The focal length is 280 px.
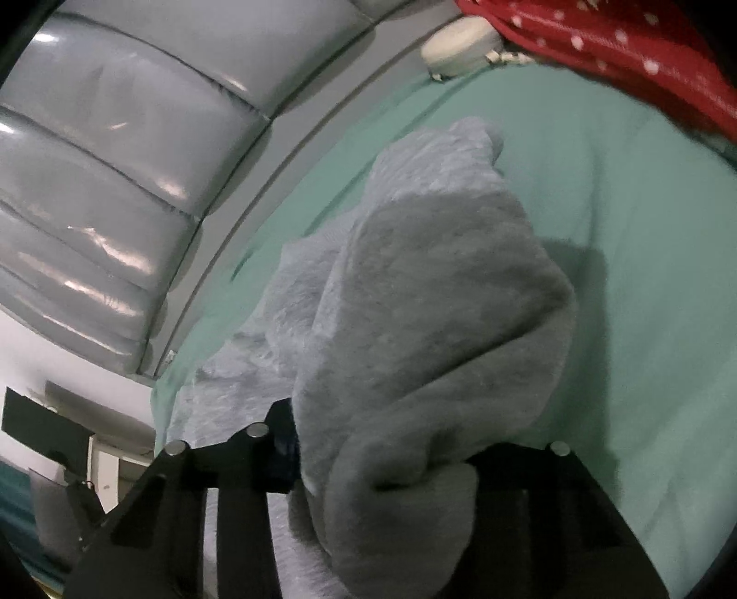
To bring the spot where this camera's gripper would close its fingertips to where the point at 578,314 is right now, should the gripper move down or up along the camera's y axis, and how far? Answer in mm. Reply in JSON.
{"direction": "up", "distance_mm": 33}

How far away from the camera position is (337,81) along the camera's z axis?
0.831 ft

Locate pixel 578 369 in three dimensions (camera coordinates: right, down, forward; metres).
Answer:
(0.082, 0.024, 0.084)

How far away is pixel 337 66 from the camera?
9.35 inches

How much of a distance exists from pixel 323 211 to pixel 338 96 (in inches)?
6.28

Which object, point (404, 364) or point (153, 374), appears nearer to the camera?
point (404, 364)

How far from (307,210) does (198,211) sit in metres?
0.185

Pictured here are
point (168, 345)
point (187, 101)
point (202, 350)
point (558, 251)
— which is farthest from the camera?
point (168, 345)

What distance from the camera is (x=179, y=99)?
0.680 ft

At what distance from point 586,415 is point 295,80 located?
0.378 m

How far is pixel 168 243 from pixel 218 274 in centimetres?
10.8

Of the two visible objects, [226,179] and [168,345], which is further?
[168,345]

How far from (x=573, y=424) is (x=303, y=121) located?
14.84 inches

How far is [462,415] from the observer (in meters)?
0.064

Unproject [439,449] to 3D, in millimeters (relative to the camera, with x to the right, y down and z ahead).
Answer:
(18, 36, 62)

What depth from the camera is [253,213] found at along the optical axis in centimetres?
37.1

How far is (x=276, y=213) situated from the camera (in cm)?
36.0

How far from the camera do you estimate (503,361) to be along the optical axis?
7.0cm

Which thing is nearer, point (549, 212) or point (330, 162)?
point (549, 212)

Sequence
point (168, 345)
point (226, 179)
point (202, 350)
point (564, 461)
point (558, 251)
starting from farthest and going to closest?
point (168, 345) > point (202, 350) > point (226, 179) > point (558, 251) > point (564, 461)

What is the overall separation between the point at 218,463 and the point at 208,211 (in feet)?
1.268

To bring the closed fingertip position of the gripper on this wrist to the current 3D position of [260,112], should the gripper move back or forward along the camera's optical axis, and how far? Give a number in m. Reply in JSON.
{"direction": "forward", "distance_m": 0.128}

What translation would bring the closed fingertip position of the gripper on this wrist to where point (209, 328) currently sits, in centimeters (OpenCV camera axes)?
(-25.4, -0.1, 27.3)

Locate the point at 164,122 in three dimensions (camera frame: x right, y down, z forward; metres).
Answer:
(-0.249, -0.227, 0.221)

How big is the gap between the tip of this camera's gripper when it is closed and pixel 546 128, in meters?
0.196

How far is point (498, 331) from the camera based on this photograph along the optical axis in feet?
0.248

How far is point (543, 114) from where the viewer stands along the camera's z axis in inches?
5.26
